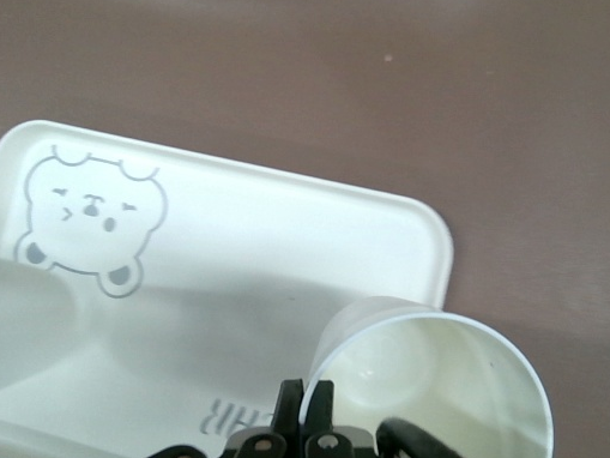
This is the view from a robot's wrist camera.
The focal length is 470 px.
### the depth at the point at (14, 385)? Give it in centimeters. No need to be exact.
32 cm.

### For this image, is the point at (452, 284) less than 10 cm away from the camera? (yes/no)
No.

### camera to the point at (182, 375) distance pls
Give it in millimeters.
298 mm.

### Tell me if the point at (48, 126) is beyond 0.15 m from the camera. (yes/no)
Yes.

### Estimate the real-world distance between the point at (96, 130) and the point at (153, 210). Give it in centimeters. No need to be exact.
7 cm.

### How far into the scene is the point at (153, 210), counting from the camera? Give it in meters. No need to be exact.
0.31 m.

